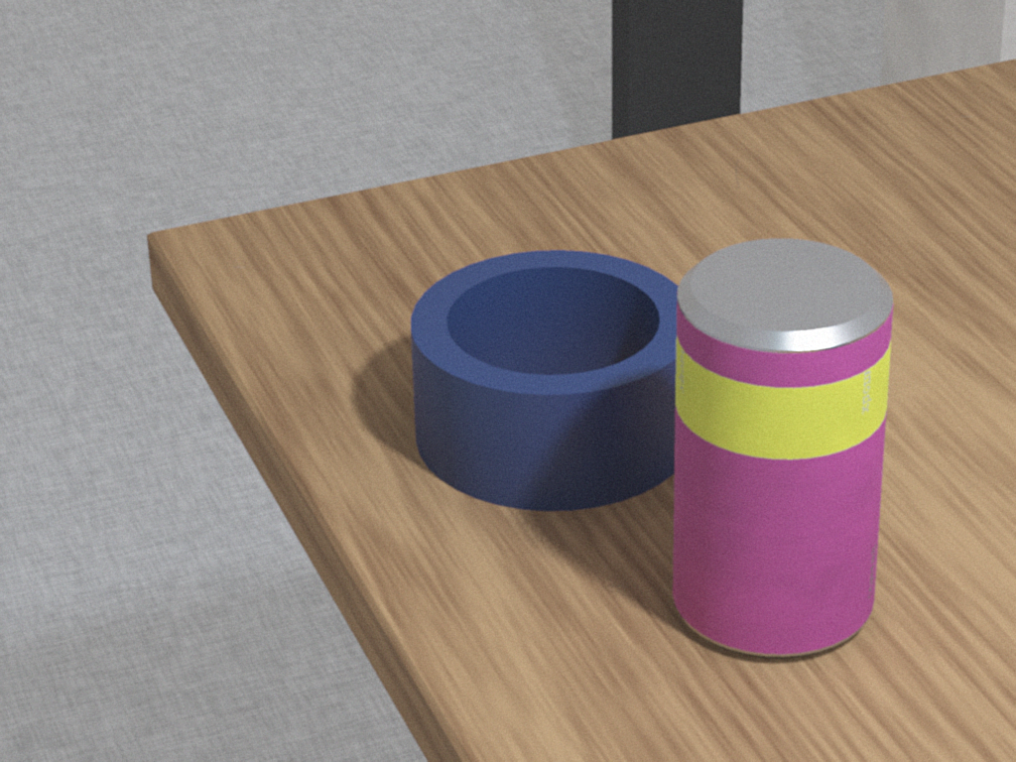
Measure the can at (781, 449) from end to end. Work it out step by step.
Physical size ~ 13.4 cm
Edge pixels: (778, 658), (785, 238)
Apparent size = sqrt((785 - 778)**2 + (658 - 238)**2) = 420 px
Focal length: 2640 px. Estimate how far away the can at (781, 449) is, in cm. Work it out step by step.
Depth = focal length * physical size / apparent size = 2640 * 13.4 / 420 = 84.2 cm
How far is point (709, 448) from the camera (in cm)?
81.4
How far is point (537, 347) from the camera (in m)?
0.991
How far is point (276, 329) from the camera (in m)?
1.033
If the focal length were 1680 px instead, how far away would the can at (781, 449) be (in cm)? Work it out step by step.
Depth = focal length * physical size / apparent size = 1680 * 13.4 / 420 = 53.6 cm
